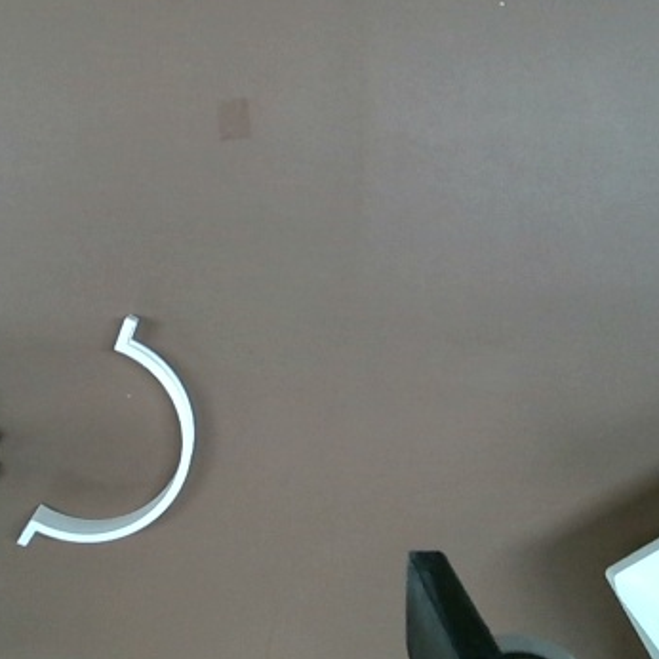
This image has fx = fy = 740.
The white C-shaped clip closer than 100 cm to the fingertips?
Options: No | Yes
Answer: Yes
